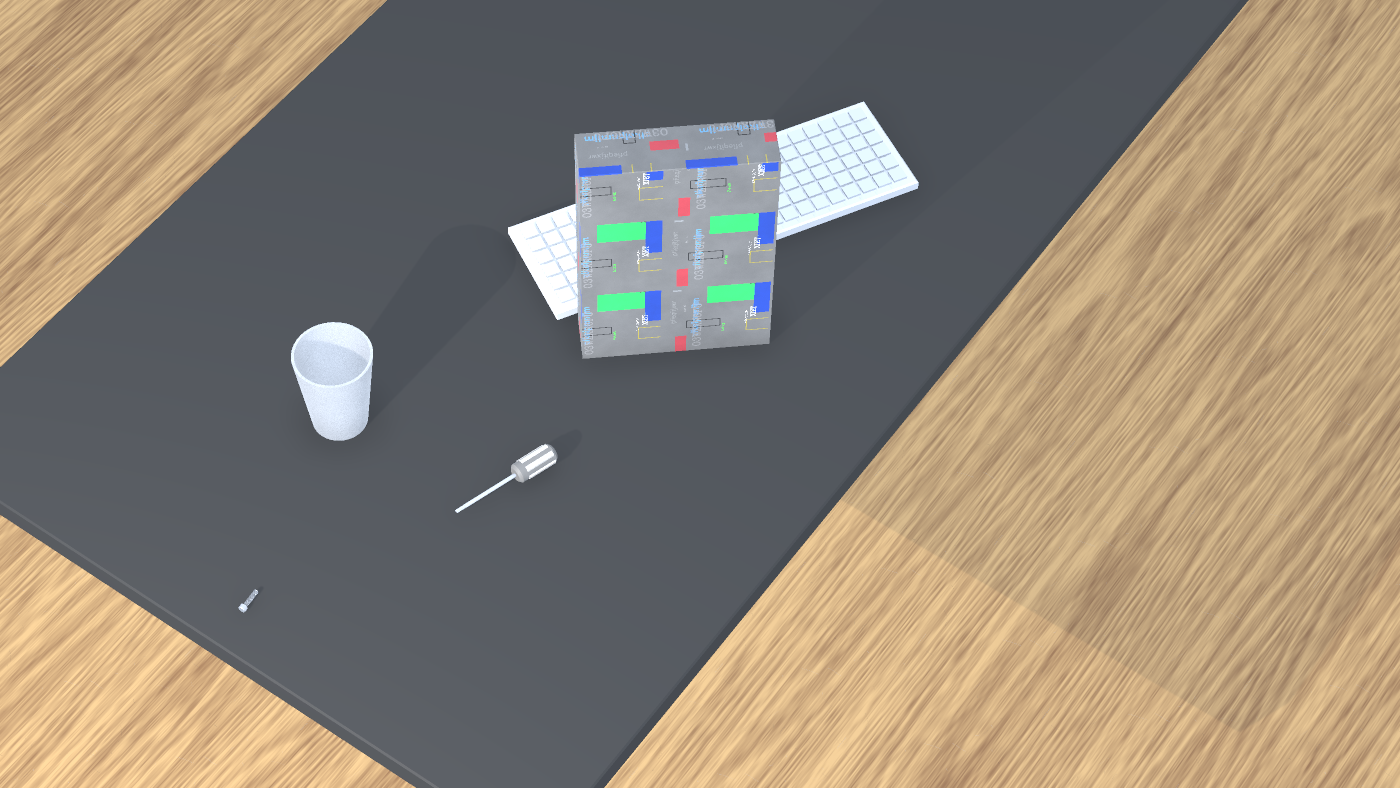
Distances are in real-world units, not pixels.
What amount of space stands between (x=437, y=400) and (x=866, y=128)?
0.586m

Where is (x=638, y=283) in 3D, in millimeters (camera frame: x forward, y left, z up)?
(3077, 63, 113)

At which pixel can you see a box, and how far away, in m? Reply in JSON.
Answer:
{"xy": [676, 237], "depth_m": 3.023}

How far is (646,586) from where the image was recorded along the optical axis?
3.008m

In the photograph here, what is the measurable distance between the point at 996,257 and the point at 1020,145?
164 millimetres

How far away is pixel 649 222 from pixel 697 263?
8.7 centimetres

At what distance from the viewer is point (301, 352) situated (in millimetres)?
3053

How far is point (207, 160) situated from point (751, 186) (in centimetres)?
147.5

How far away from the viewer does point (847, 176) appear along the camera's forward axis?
3.303 m

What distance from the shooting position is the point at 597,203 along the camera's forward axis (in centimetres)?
296.5

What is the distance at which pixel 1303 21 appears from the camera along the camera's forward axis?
4.439 m

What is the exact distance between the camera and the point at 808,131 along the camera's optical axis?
3.340 meters

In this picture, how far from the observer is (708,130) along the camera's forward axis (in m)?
2.967

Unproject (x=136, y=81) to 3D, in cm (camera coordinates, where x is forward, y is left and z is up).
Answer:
(432.3, 80.8, 44.8)

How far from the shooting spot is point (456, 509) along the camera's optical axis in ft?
9.976

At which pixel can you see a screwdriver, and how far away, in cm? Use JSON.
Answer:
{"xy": [523, 469], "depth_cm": 306.2}

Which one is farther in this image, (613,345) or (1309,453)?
(1309,453)

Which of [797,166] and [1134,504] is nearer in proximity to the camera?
[797,166]

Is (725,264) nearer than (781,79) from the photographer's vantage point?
Yes
